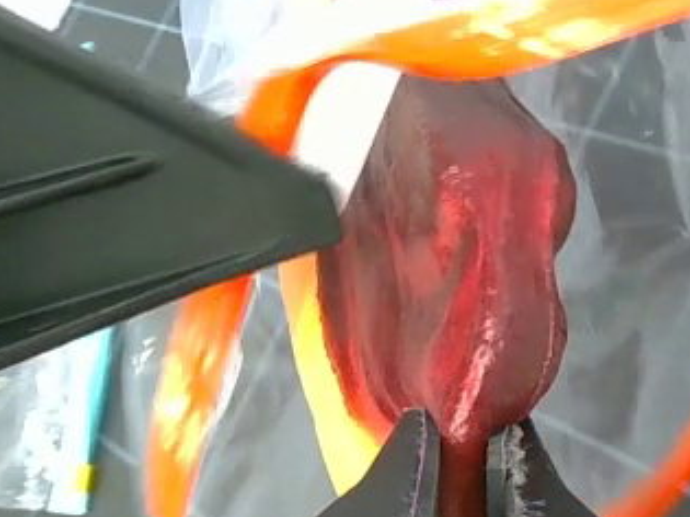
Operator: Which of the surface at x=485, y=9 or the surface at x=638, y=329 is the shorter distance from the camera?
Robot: the surface at x=485, y=9
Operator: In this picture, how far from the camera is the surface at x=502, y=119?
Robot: approx. 14.9 centimeters
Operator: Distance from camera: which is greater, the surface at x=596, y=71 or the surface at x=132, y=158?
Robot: the surface at x=596, y=71
